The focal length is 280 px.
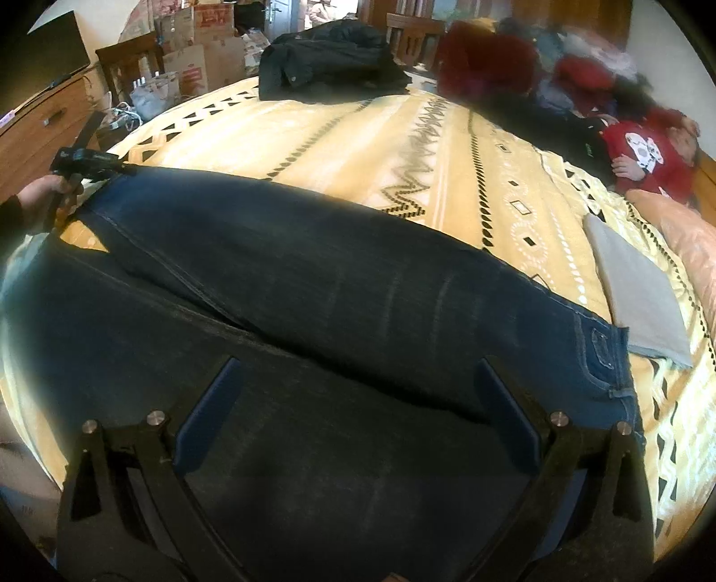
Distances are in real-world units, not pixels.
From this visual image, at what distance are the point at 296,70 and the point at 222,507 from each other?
35.21 inches

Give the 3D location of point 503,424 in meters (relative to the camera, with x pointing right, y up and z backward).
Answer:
(0.054, -0.050, -0.082)

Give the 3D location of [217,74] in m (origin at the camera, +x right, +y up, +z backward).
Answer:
(-0.831, 1.283, -1.090)

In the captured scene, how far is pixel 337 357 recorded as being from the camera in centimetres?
19.3

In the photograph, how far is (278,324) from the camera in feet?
0.668

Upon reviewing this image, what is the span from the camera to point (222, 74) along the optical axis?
1125 mm

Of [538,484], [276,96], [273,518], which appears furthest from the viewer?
[276,96]

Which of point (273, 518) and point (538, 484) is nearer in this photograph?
point (538, 484)

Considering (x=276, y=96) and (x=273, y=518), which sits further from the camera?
(x=276, y=96)

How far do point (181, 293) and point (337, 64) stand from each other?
2.418 feet

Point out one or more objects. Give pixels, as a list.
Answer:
- folded grey cloth [636, 291]
- yellow patterned bedspread [358, 148]

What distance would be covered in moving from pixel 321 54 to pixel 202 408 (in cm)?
85.9

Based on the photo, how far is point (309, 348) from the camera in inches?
7.77

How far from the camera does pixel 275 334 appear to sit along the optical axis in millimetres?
202

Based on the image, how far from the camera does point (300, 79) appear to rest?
0.595m

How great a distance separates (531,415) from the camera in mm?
69

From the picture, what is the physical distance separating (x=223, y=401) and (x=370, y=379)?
119 mm

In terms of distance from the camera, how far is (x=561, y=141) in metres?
0.710
